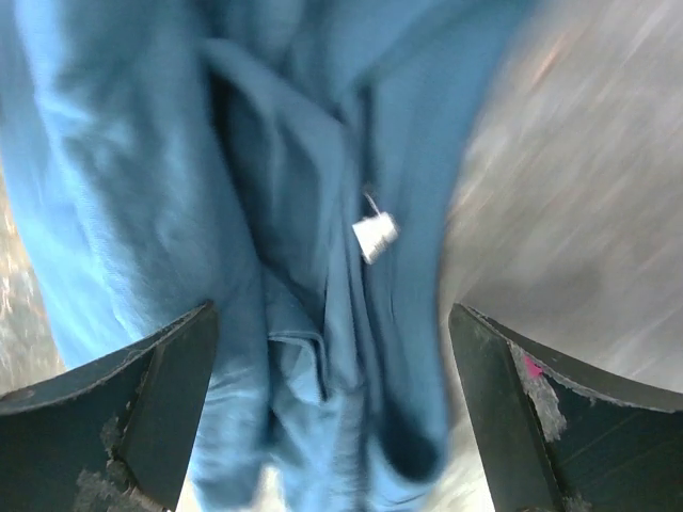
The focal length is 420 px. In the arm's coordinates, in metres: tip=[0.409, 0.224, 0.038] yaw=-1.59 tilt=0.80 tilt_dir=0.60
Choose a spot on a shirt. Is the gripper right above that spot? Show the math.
Shirt: at (288, 277)
Going straight down, the gripper lands at: (341, 310)
Gap right in the picture ≈ -0.024 m
Gap up in the picture ≈ 0.010 m
Picture right, in the arm's axes = (cos(yaw), sin(yaw)) = (cos(-1.59), sin(-1.59)) = (-0.019, -1.000)
Picture up, in the arm's axes = (-sin(yaw), cos(yaw)) = (1.000, -0.019)
Move = gap right · picture right + gap up · picture up = -0.024 · (-0.019, -1.000) + 0.010 · (1.000, -0.019) = (0.010, 0.024) m
New position = tip + move = (0.409, 0.224) + (0.010, 0.024) = (0.419, 0.248) m
Length of the move = √(0.010² + 0.024²) = 0.026 m
Lined up (within 0.02 m)? 0.026 ≥ 0.02, so no
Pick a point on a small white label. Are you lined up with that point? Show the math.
Small white label: at (375, 234)
Going straight down, the gripper lands at: (341, 310)
Gap right in the picture ≈ 0.009 m
Gap up in the picture ≈ 0.028 m
Picture right, in the arm's axes = (cos(yaw), sin(yaw)) = (cos(-1.59), sin(-1.59)) = (-0.019, -1.000)
Picture up, in the arm's axes = (-sin(yaw), cos(yaw)) = (1.000, -0.019)
Move = gap right · picture right + gap up · picture up = 0.009 · (-0.019, -1.000) + 0.028 · (1.000, -0.019) = (0.028, -0.010) m
New position = tip + move = (0.409, 0.224) + (0.028, -0.010) = (0.437, 0.214) m
Length of the move = √(0.028² + (-0.010)²) = 0.030 m
Lined up (within 0.02 m)? 0.030 ≥ 0.02, so no
